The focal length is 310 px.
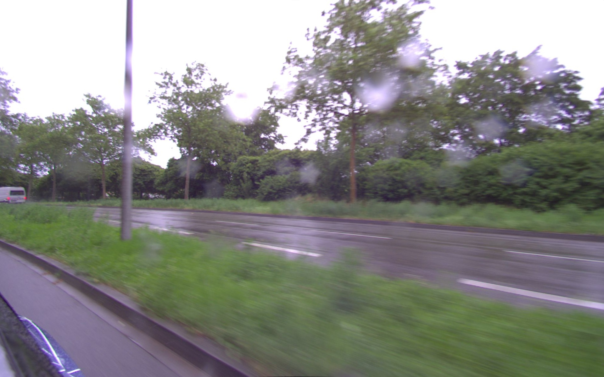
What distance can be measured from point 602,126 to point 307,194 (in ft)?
69.0

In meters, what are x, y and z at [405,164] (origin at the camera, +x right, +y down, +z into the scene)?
(7.49, -1.55, 21.63)

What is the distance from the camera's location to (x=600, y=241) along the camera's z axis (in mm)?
8218

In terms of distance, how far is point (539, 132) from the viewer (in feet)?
72.1

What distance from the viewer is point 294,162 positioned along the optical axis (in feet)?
104

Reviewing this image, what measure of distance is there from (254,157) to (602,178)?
28594mm

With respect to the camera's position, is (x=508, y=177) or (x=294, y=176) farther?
(x=294, y=176)

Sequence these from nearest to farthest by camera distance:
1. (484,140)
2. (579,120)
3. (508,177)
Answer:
(508,177), (484,140), (579,120)

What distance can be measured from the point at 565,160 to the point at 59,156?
51630mm

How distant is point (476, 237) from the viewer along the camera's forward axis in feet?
34.3

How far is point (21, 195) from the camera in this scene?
41617 mm

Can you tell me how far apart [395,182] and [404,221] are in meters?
9.67

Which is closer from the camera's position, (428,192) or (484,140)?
(428,192)

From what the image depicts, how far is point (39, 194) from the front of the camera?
59311 millimetres

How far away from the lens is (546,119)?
89.1ft

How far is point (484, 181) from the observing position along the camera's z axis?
18.1 metres

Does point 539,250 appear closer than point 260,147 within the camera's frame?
Yes

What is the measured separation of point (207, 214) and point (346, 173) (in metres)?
11.1

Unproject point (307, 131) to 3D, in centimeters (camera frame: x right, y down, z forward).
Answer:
(61, -322, 1855)

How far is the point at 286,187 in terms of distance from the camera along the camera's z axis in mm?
28618

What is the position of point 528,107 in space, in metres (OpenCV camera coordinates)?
(16.80, -5.63, 22.86)

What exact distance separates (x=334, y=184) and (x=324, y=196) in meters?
2.68

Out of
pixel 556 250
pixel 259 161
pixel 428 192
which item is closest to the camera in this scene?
pixel 556 250
